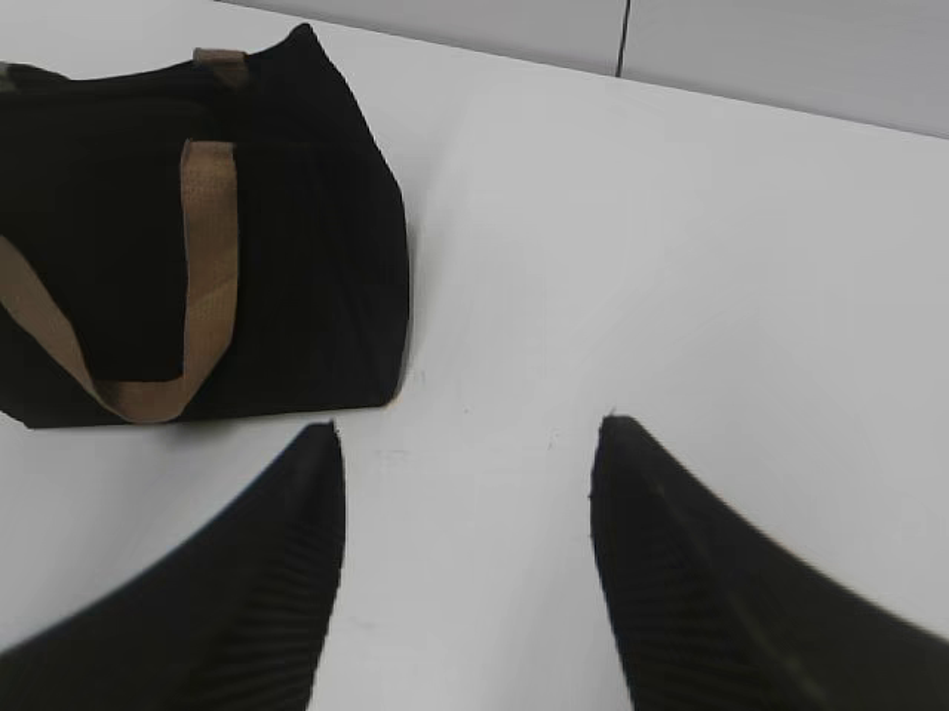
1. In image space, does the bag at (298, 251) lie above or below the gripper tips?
above
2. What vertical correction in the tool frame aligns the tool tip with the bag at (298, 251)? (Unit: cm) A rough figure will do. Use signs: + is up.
-5
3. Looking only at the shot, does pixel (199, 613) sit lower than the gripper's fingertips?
yes
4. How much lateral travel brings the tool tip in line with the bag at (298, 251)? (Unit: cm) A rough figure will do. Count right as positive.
-8
